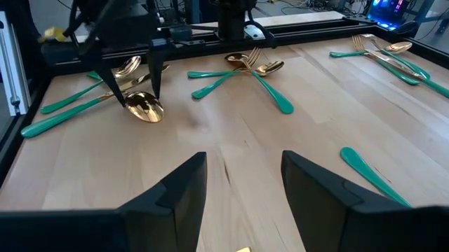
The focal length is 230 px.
Euclidean distance, fingertips → the fork at (198, 94), in centimetres? Leave out the unit. 26.1
I'm teleoperating. How do I nudge the gripper in its own frame to get to the spoon at (130, 66), in centimetres? Leave out the unit. Use signs: + is left and up and forward. [17.6, 1.4, 31.6]
left or right of the jaws: the handle at (33, 129) left
How much further along its pointing direction must the tool tip go to reach the level of the handle at (33, 129), in centimetres? Leave out the unit. 17.4
